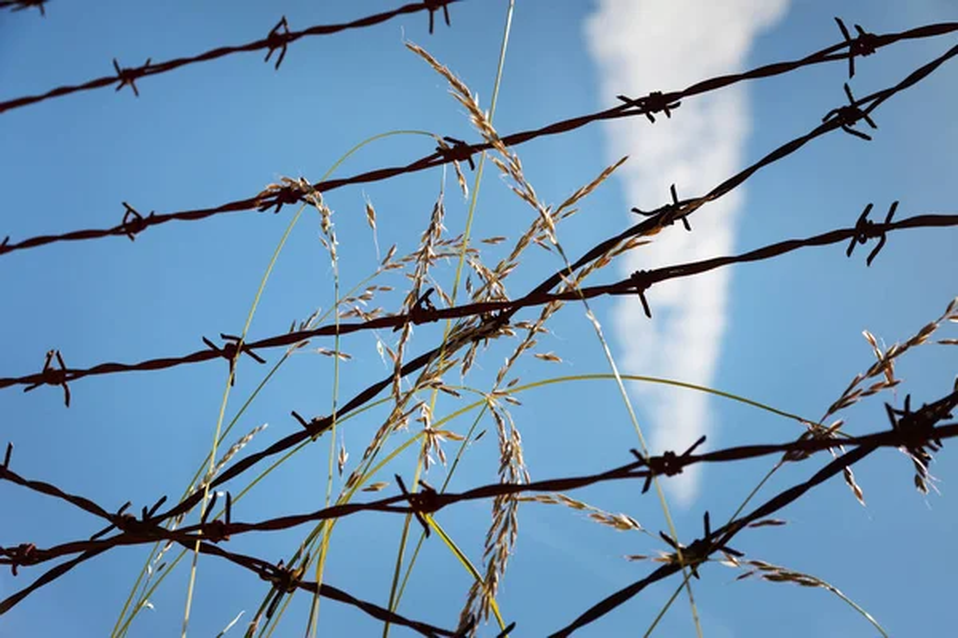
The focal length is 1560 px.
<question>What's the camera's distance to the metal barb at (652,104)?</question>
<answer>Approx. 72.6 centimeters</answer>
